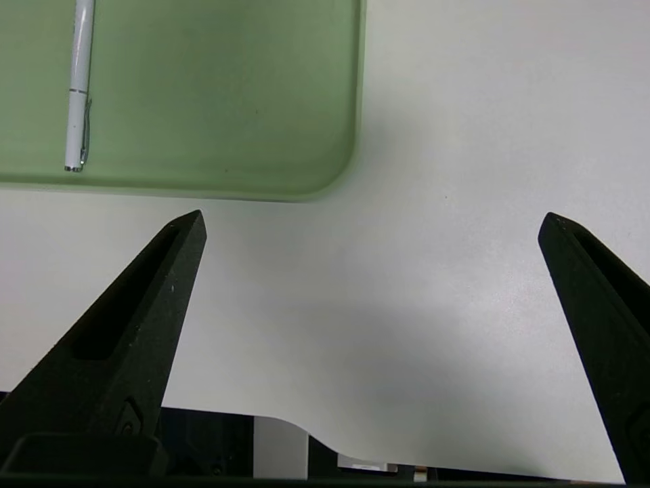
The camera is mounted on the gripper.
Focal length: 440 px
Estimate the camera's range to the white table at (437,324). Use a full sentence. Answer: From where the picture was taken, the white table at (437,324) is about 0.267 meters away.
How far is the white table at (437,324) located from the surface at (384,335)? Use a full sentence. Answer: Going straight from the white table at (437,324) to the surface at (384,335) covers 0.032 meters.
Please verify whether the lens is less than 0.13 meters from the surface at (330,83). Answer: No
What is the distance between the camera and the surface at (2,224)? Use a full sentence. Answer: From the lens, the surface at (2,224) is about 0.288 meters away.
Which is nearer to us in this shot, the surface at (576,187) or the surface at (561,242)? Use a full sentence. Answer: Of the surface at (576,187) and the surface at (561,242), the camera is closer to the surface at (561,242).
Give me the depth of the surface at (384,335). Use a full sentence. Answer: The scene depth at the surface at (384,335) is 0.271 meters.
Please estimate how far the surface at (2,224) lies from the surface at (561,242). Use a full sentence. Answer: The distance from the surface at (2,224) to the surface at (561,242) is 0.323 meters.
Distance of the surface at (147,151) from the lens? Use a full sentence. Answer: The surface at (147,151) is at a depth of 0.271 meters.
